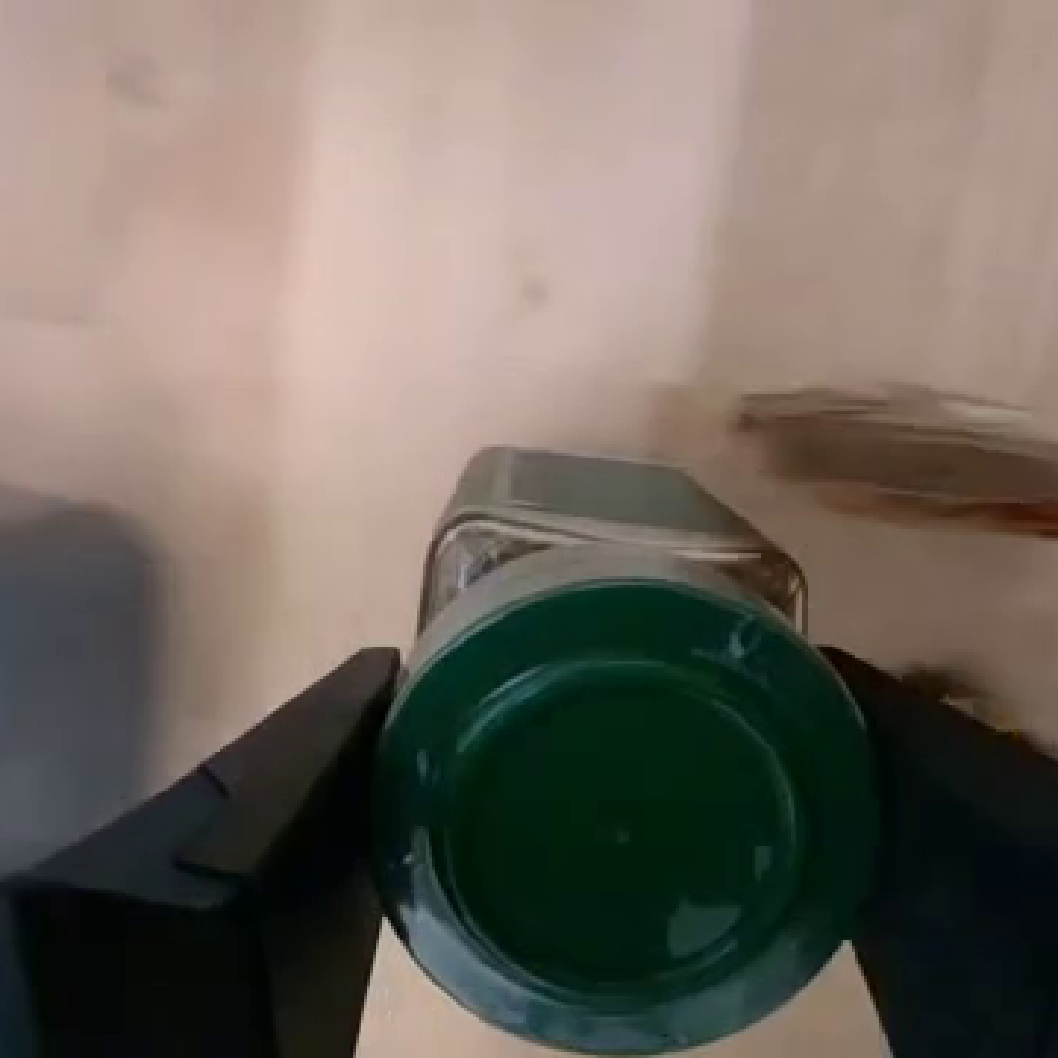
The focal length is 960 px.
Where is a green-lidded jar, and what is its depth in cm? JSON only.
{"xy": [627, 771], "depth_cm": 7.5}
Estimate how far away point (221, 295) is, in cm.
22.2
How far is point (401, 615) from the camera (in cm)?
22.7
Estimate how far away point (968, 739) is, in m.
0.08
